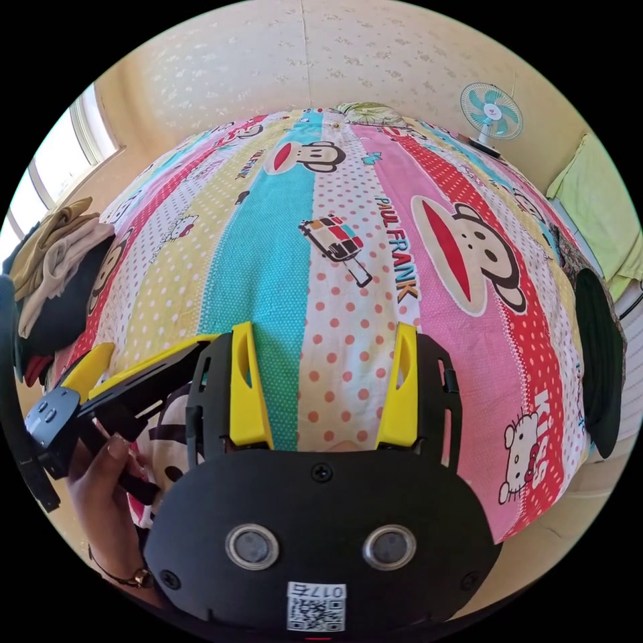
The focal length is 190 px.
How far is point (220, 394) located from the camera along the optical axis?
71mm

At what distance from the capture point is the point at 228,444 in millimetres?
57

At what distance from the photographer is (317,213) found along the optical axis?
187 millimetres

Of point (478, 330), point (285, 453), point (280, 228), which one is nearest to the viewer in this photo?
point (285, 453)

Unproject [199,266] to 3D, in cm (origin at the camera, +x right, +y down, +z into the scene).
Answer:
(-12.1, -6.3, 15.7)

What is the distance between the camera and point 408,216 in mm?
183

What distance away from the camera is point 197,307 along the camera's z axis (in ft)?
0.46

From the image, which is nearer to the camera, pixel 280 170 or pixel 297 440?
pixel 297 440

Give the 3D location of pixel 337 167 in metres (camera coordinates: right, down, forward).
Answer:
(0.024, -0.262, 0.237)

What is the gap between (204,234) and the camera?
0.18 metres

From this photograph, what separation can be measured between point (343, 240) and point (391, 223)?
64 mm

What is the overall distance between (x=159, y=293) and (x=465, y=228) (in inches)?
14.06

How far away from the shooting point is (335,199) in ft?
0.65

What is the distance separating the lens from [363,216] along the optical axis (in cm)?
18.5

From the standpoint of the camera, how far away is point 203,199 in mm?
213

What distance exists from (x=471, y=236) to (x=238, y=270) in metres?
0.26

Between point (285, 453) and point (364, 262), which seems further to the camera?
point (364, 262)

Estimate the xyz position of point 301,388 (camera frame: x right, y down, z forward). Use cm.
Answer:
(-1.3, 3.8, 11.8)

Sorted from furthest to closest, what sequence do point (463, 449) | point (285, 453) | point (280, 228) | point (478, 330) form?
1. point (280, 228)
2. point (478, 330)
3. point (463, 449)
4. point (285, 453)

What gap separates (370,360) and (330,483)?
0.295ft

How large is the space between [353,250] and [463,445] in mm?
180

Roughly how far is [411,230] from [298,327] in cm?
15.9

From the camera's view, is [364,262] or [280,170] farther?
[280,170]
